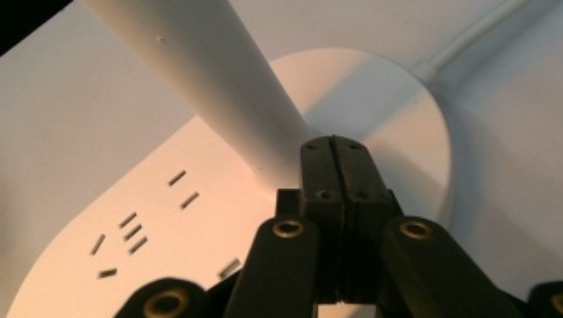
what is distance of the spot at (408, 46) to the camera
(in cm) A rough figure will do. 17
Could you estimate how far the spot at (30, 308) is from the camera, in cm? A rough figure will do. 14
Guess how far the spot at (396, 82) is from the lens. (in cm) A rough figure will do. 13
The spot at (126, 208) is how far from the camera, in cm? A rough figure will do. 15
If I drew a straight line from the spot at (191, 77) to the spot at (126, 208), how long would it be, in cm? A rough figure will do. 9
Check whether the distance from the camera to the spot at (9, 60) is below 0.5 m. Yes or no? yes
